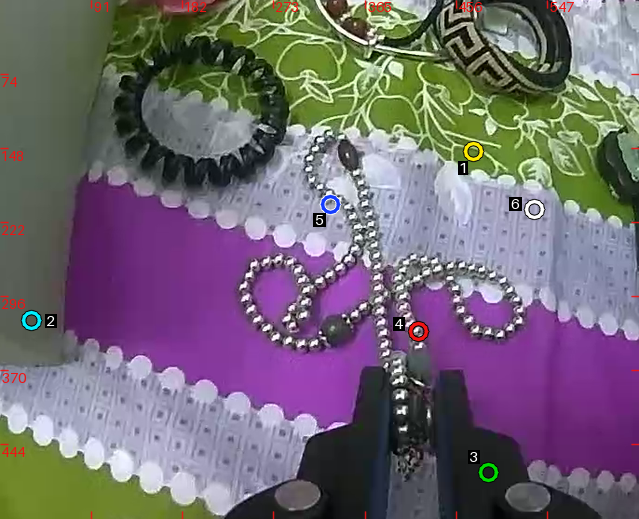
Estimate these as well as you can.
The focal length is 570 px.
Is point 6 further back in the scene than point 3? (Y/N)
Y.
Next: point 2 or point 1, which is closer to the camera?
point 2
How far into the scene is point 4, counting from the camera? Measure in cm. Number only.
15.3
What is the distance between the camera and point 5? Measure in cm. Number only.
16.6
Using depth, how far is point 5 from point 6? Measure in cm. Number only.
6.4
